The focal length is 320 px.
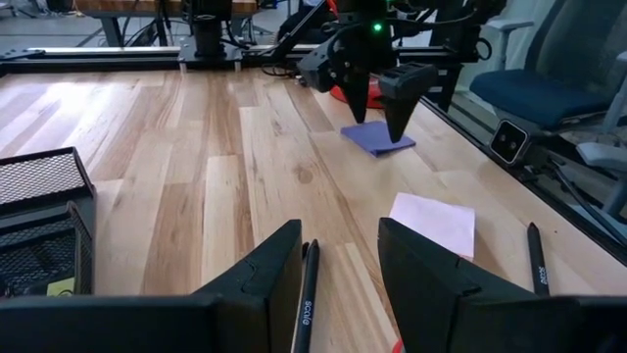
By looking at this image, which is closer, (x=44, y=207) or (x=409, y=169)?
(x=44, y=207)

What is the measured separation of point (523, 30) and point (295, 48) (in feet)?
6.10

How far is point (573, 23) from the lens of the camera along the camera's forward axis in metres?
1.68

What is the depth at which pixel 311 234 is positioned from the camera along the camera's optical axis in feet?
0.97

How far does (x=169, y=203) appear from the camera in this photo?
0.32m

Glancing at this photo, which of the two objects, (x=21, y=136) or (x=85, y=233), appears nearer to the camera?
(x=85, y=233)

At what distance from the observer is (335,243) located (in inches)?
11.38

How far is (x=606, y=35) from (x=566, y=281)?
199.6 cm

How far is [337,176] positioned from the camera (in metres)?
0.37

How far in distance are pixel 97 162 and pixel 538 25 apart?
2297 mm

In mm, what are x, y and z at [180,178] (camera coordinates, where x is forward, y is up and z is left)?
(355, 0, 151)

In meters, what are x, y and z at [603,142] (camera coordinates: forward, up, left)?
(1.603, 0.186, -1.474)

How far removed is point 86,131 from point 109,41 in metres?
1.41

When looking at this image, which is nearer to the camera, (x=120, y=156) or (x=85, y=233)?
(x=85, y=233)

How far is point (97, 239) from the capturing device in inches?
10.96

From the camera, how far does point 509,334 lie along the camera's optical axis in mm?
46

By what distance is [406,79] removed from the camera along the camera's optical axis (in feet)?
1.08

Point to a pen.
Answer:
(306, 293)
